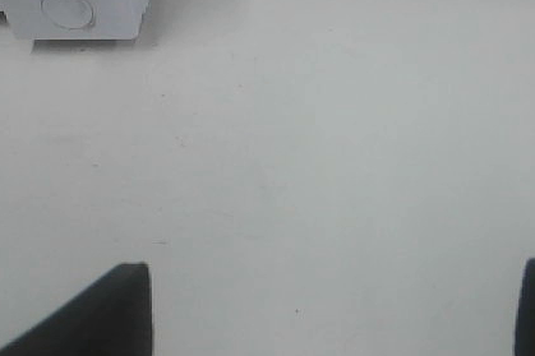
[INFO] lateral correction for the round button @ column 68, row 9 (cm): 19 to the left
